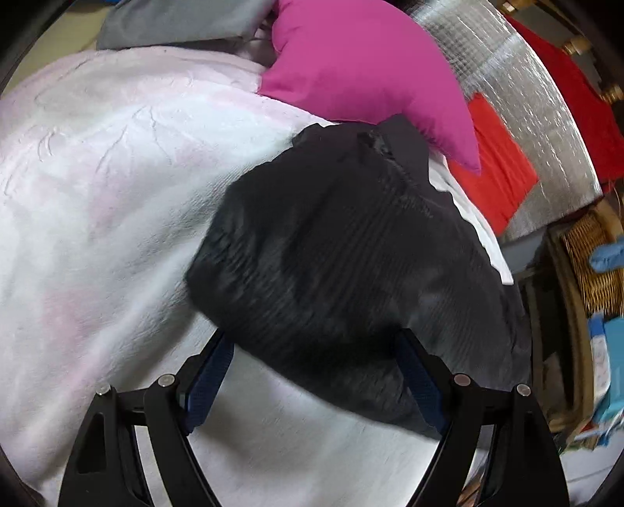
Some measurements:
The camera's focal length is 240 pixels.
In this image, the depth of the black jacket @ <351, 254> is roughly 5 inches.
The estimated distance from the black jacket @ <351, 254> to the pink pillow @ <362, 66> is 11 inches.
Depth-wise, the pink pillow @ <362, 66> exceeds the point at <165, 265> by 4 inches.
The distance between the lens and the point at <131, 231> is 4 inches.
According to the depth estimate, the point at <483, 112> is 21 inches from the camera.
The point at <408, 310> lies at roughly 5 inches from the camera.
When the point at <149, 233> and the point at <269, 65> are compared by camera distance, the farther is the point at <269, 65>.
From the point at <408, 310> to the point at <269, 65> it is 15 inches.
